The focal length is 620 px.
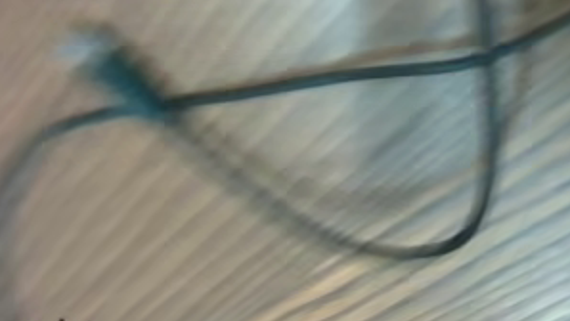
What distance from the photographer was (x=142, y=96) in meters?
0.24

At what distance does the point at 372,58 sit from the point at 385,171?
0.135 ft

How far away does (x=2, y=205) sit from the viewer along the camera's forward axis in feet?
0.95

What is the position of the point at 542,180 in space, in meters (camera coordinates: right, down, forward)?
(0.087, 0.007, 0.199)

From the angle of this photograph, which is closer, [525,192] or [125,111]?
[525,192]

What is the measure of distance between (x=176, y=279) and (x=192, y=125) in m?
0.07

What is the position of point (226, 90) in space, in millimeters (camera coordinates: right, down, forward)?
(-20, -25, 228)

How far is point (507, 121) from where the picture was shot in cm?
19.5

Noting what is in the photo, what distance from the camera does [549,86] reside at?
18.5 cm

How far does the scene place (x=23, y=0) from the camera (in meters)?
0.24

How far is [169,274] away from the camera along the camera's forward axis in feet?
0.90

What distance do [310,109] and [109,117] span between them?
81 mm

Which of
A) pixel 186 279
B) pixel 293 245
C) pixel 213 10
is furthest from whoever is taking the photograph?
pixel 186 279

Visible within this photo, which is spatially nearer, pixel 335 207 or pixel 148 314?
pixel 335 207

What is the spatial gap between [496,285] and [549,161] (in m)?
0.06

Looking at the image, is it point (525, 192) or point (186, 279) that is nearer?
point (525, 192)

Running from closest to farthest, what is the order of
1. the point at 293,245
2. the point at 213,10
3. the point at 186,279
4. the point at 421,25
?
the point at 421,25
the point at 213,10
the point at 293,245
the point at 186,279

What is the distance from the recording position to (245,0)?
0.21 meters

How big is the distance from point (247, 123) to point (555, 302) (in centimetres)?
13.1

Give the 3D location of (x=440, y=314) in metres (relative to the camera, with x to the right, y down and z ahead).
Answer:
(0.061, 0.060, 0.237)

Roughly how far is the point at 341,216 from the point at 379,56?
6.5 cm

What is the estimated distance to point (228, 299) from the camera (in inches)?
10.65

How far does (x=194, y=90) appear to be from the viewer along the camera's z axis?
0.762ft
